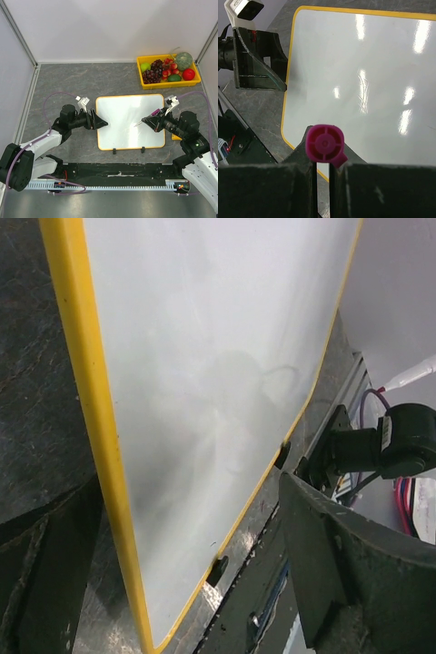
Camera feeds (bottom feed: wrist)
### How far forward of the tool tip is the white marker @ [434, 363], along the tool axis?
The fingertips would draw level with the white marker @ [434, 363] after a forward move of 0.096 m.

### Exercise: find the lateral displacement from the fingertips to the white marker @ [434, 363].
The left/right gap between the gripper fingers and the white marker @ [434, 363] measures 0.154 m to the right.

